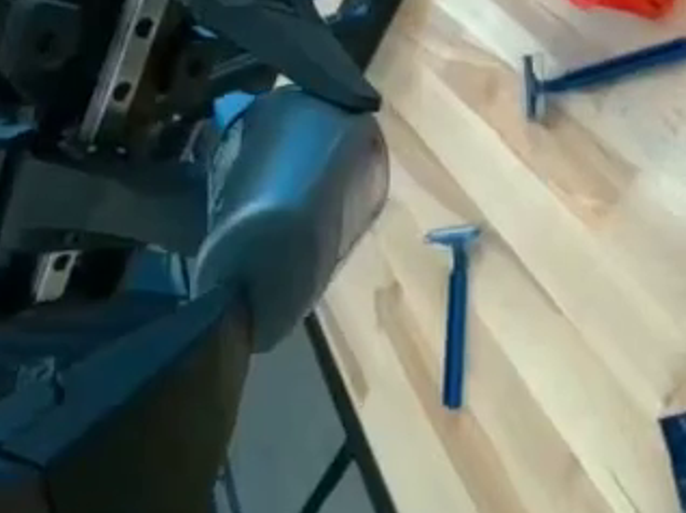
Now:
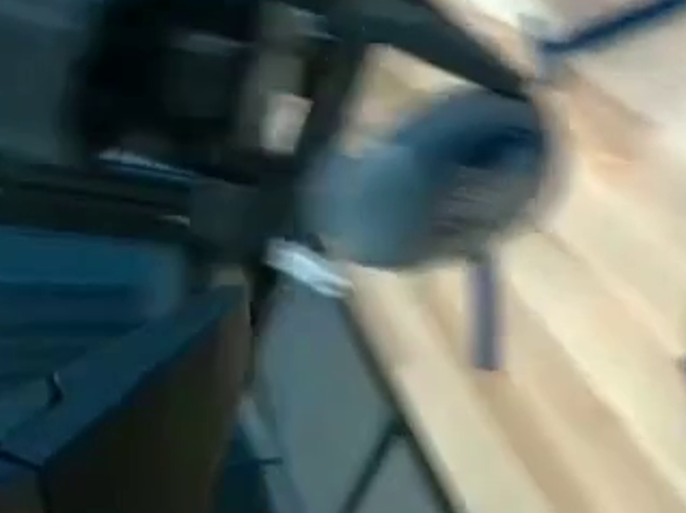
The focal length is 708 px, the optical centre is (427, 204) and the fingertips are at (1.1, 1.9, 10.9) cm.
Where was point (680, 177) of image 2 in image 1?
[659, 226]
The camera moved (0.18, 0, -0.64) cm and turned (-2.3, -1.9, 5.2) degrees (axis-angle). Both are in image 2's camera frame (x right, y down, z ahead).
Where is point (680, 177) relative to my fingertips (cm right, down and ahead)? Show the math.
Same point in image 1: (659, 226)
Lens distortion: small
Without the rotation = (659, 226) rotated by (2.3, 1.9, -5.2) degrees = (685, 175)
Shift in x = 685 - 680 = 5 px, too small to triangulate
Depth by eye ≈ 34.9 cm
Right of the camera = (x - centre x) * depth / focal length = (680 - 427) * 34.9 / 708 = 12.5 cm
Down from the camera = (y - centre y) * depth / focal length = (177 - 204) * 34.9 / 708 = -1.3 cm
From the fingertips = (right, down, depth) - fingertips = (12.5, -1.3, 34.9) - (1.1, 1.9, 10.9) = (11.4, -3.2, 24.0) cm
Between the fingers? no
